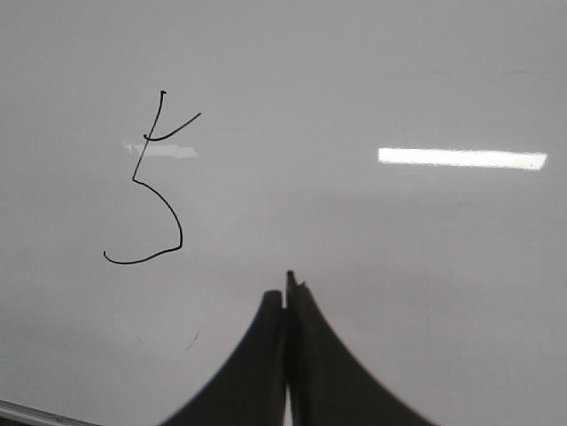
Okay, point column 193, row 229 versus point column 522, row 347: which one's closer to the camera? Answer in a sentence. Depth-wise, of point column 193, row 229 and point column 522, row 347, the nearer is point column 522, row 347.
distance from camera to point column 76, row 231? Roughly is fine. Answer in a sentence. Measured from the camera, point column 76, row 231 is 0.44 m away.
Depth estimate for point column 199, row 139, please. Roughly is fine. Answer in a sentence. In camera coordinates, point column 199, row 139 has a depth of 0.39 m.
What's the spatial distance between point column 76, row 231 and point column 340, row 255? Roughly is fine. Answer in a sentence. distance from point column 76, row 231 to point column 340, row 255 is roughly 0.26 m
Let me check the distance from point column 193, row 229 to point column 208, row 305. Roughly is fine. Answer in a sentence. Taking depth into account, point column 193, row 229 and point column 208, row 305 are 0.07 m apart.
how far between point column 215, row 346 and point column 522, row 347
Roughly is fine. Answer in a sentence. Measured point to point, point column 215, row 346 and point column 522, row 347 are 0.25 m apart.
